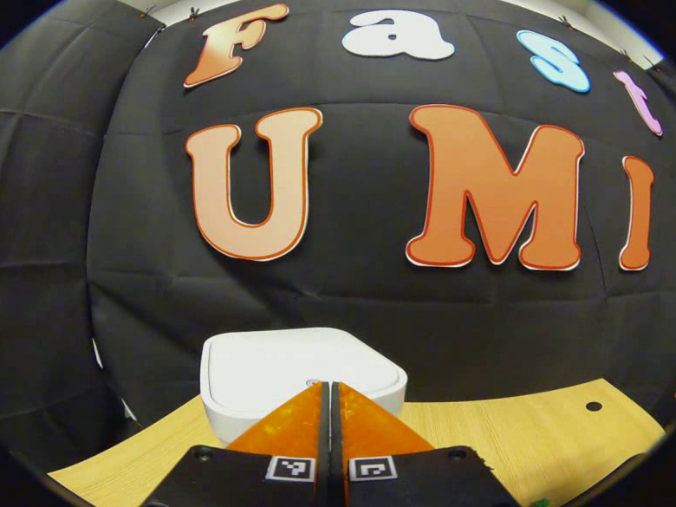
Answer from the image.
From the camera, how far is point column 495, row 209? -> 16.0 inches.
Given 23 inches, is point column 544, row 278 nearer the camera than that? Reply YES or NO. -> YES.
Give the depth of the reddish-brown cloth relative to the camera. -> Not in frame.
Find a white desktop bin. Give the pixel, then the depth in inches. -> column 302, row 370, 10.9 inches
